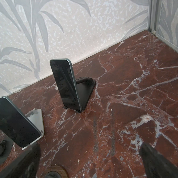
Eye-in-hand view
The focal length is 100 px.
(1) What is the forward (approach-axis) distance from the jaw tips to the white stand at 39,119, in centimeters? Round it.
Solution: ~22 cm
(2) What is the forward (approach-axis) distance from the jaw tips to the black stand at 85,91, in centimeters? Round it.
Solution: ~25 cm
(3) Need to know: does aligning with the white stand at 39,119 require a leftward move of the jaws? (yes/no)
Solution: yes
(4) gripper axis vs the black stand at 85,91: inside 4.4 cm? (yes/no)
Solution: no
